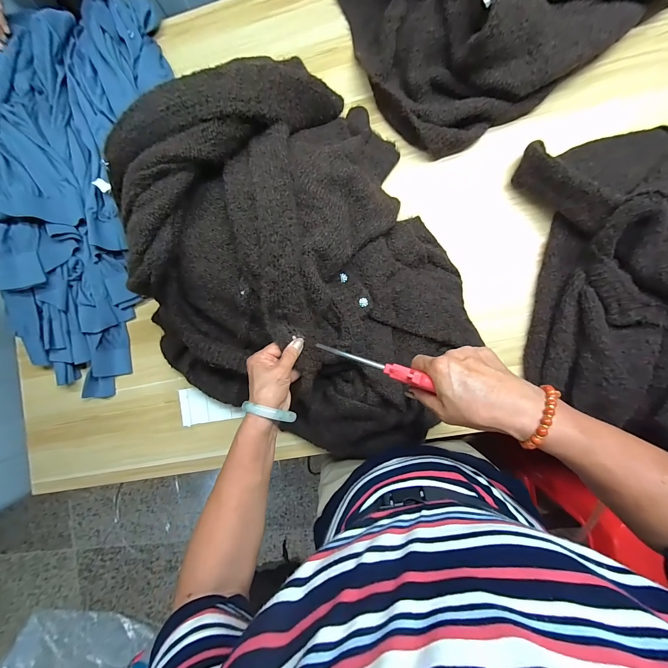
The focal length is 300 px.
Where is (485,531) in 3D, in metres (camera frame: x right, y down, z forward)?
(0.125, 0.162, 0.243)

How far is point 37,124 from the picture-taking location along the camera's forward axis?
2.009 feet

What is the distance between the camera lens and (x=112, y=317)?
62.8 cm

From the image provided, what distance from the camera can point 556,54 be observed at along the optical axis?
0.480 meters

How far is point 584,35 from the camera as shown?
1.554ft

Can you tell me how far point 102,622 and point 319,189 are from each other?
2.079 meters

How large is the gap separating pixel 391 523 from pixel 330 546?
0.063m

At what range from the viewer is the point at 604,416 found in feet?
1.537

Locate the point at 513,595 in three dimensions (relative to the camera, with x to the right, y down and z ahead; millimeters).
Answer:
(116, 170, 192)

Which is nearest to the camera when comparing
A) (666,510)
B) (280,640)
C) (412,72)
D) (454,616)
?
(454,616)

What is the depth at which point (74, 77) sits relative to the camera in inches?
23.29

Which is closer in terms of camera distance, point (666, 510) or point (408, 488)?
point (666, 510)

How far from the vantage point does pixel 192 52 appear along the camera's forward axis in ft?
2.216

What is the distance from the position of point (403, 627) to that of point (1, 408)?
1.553m

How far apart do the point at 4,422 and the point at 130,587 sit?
0.927m

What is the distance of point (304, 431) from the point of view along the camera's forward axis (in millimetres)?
549

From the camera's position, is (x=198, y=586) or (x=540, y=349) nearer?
(x=198, y=586)

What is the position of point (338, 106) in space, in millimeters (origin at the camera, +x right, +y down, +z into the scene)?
(8, -390, 506)

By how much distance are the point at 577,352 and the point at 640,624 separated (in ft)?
1.375

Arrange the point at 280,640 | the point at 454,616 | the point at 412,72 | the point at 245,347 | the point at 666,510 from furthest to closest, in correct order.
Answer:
the point at 412,72 > the point at 245,347 > the point at 666,510 > the point at 280,640 > the point at 454,616

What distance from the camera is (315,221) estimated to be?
435mm

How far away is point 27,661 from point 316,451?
2008 millimetres
